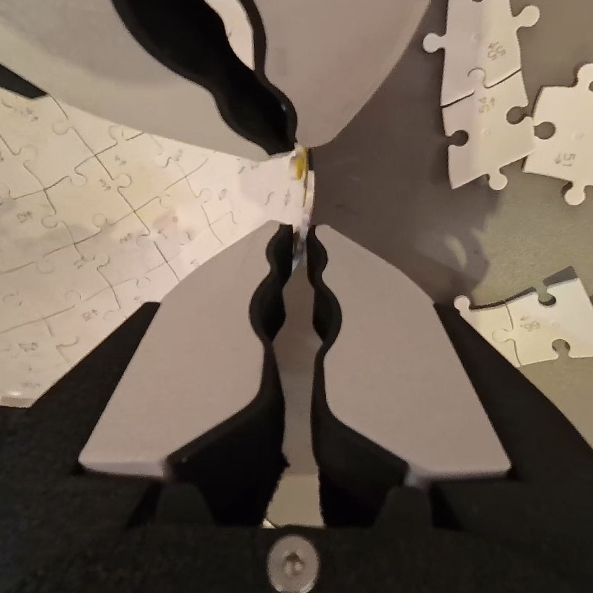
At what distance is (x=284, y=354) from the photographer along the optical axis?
202mm

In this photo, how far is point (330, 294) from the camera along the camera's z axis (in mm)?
97

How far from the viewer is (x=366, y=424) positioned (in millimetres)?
71

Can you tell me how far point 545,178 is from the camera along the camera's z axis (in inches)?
5.59

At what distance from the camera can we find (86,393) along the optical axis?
75mm

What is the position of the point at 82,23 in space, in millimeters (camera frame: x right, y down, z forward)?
(-27, -35, 53)

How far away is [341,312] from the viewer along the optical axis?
3.62 inches

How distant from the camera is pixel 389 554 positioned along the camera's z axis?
52mm

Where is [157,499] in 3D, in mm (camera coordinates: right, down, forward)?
(-19, 28, 62)

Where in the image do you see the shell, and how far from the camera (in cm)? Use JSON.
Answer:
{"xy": [6, 195], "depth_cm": 15.6}

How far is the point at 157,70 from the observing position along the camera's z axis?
0.06 metres
